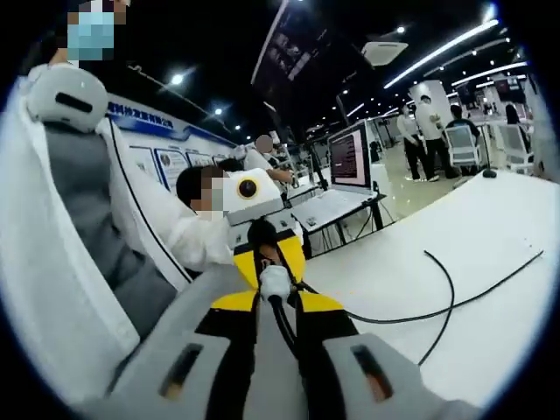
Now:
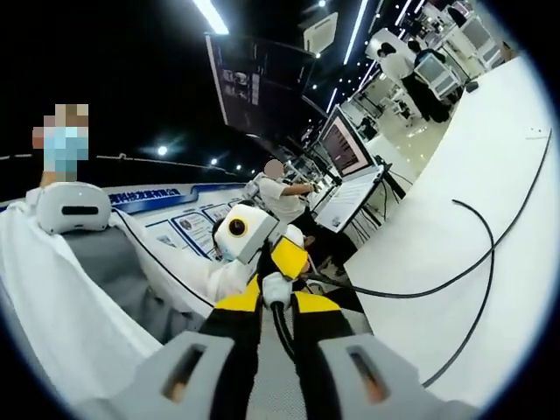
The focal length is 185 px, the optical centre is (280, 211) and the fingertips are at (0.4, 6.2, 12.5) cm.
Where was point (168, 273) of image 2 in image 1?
[135, 203]
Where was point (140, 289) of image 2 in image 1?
[100, 212]
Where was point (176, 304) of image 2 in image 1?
[129, 238]
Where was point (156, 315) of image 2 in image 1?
[109, 247]
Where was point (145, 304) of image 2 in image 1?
[101, 231]
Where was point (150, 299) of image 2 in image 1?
[107, 227]
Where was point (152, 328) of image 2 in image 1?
[102, 261]
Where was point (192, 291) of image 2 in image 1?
[154, 231]
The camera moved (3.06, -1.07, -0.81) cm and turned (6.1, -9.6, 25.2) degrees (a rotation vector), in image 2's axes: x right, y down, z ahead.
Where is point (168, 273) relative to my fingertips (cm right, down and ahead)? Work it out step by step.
Match in image 1: (135, 203)
Lens distortion: too large to triangulate
Estimated depth ~ 27.4 cm
Right of the camera ~ -20.1 cm
Down from the camera ~ 11.2 cm
From the fingertips = (right, down, depth) - fingertips = (-20.1, 11.2, 27.4) - (0.4, 6.2, 12.5) = (-20.5, 5.0, 14.9) cm
Between the fingers? no
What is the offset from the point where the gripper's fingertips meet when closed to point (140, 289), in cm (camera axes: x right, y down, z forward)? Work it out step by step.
Match in image 1: (100, 212)
Lens distortion: too large to triangulate
Estimated depth ~ 20.4 cm
Right of the camera ~ -21.5 cm
Down from the camera ~ 12.0 cm
From the fingertips = (right, down, depth) - fingertips = (-21.5, 12.0, 20.4) - (0.4, 6.2, 12.5) = (-21.9, 5.8, 7.9) cm
Between the fingers? no
